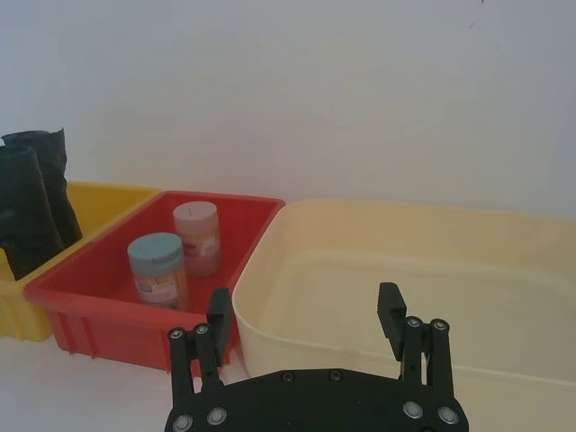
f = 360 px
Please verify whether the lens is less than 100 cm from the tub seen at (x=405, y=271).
Yep.

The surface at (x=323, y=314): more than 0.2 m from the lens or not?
Yep.

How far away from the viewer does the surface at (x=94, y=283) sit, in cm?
Estimated at 36.2 cm.

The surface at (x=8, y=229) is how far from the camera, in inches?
Around 13.2 in.

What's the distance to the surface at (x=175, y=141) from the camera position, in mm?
It's about 539 mm away.

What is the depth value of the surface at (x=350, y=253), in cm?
Maybe 45.2 cm.

